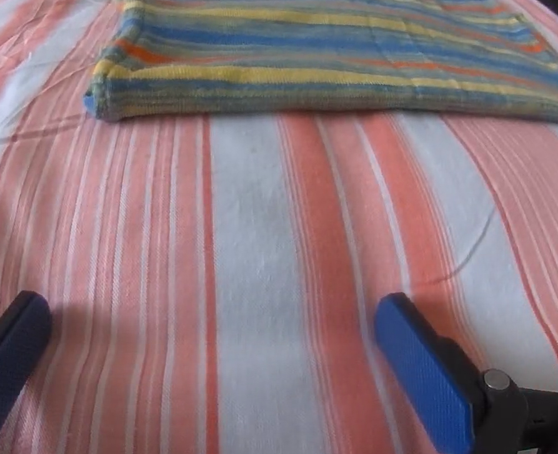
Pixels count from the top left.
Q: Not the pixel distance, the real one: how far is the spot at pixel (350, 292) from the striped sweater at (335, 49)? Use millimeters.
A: 153 mm
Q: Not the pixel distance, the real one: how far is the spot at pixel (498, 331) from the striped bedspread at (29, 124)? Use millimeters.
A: 193 mm
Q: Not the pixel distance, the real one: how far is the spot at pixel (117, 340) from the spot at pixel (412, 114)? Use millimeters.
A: 154 mm
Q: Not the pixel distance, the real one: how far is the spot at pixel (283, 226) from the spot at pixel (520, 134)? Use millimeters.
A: 149 mm
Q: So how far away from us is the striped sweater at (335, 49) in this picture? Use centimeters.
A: 20.4 cm
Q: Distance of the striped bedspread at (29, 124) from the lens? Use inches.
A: 5.4 in
